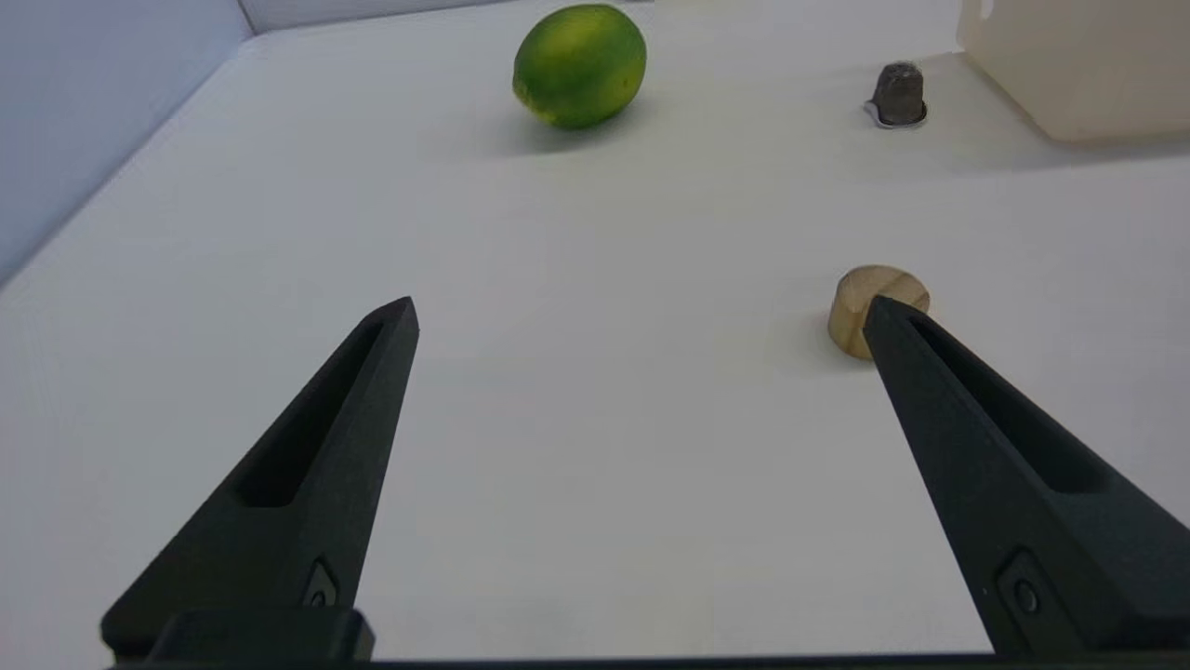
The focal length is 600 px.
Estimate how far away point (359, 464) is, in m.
0.087
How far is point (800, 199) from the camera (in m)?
0.299
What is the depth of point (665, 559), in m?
0.181
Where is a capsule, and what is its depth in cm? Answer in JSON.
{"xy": [898, 94], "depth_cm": 32.8}
